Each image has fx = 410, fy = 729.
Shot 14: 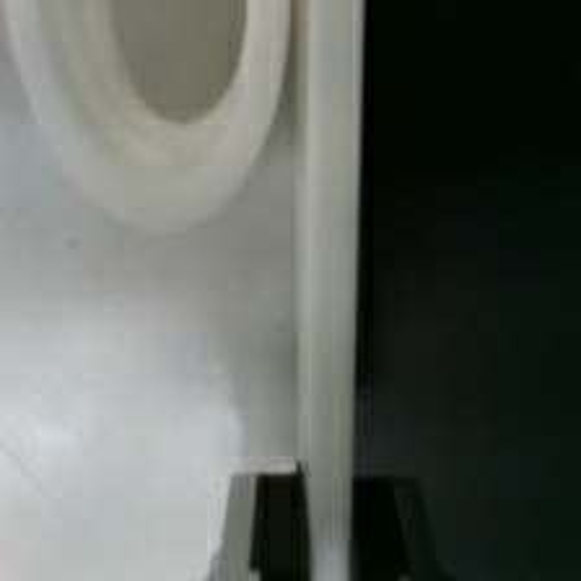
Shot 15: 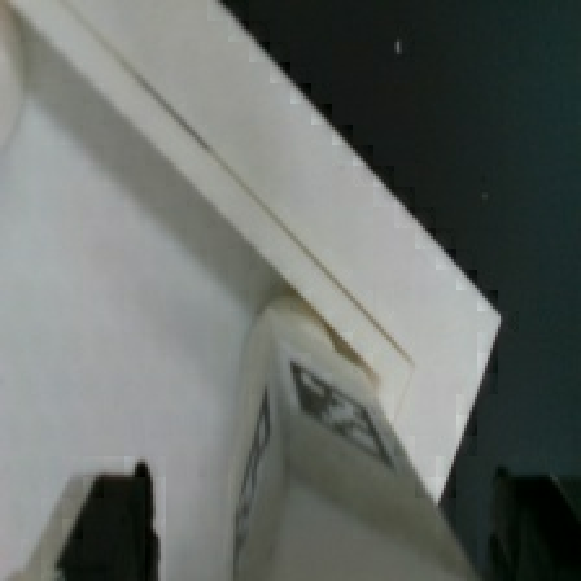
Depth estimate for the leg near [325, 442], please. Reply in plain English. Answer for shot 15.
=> 7.3 cm.
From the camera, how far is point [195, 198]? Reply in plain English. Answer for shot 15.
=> The camera is 13.6 cm from point [195, 198].
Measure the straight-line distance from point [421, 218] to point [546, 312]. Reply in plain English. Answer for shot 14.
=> Just about 2.9 cm.
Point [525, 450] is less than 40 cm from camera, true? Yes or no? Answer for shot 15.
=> Yes.
